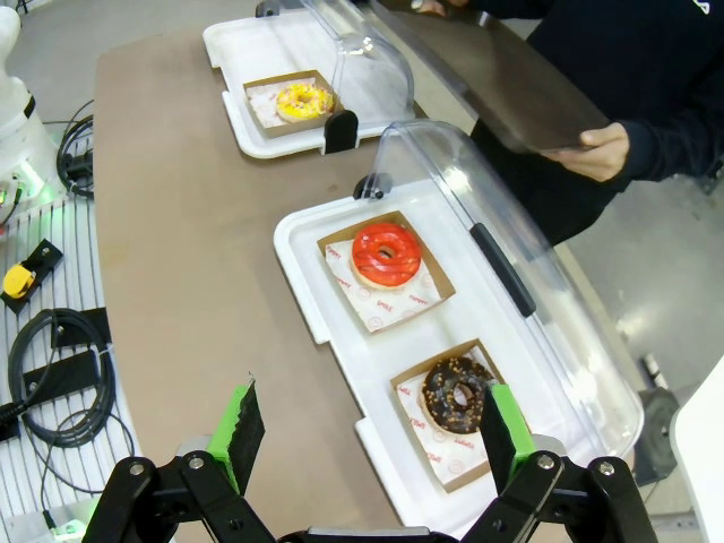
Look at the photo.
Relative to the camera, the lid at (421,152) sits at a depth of 0.410 meters.
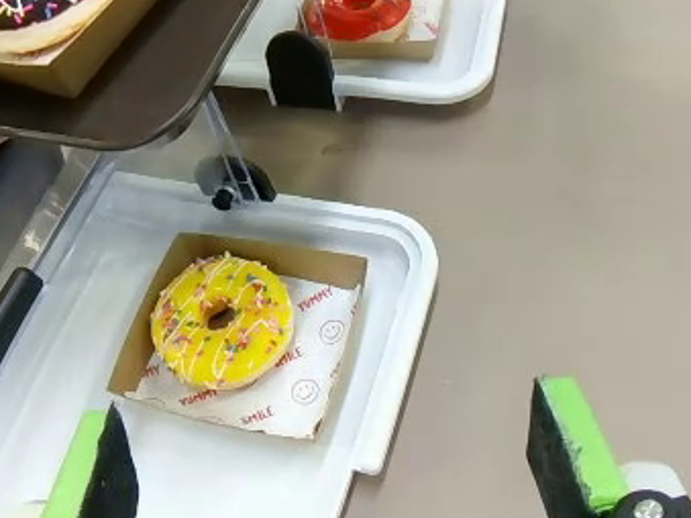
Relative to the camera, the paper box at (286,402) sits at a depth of 0.451 meters.
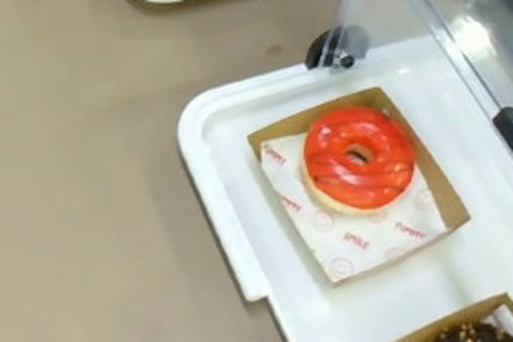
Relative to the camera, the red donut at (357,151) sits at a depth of 0.522 meters.
